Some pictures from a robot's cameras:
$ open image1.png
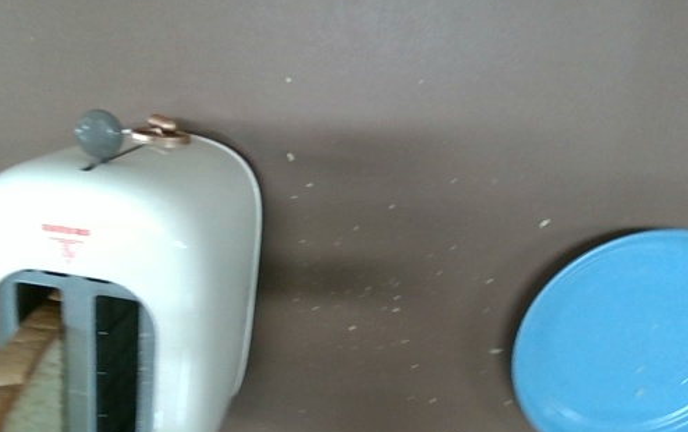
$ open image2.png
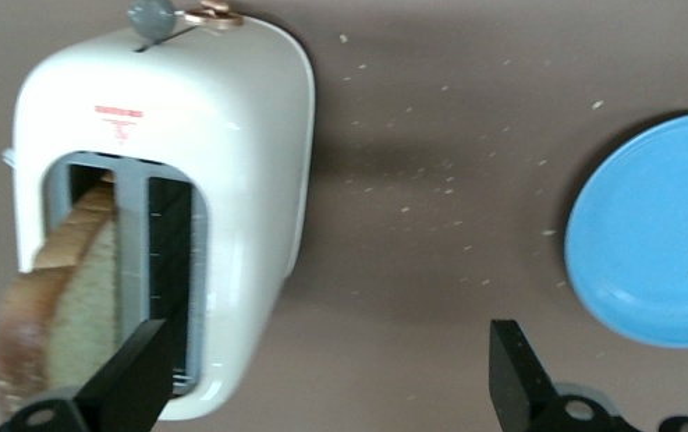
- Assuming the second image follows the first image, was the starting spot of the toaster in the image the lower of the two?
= yes
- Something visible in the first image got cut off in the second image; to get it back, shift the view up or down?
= up
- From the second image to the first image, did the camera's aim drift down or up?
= up
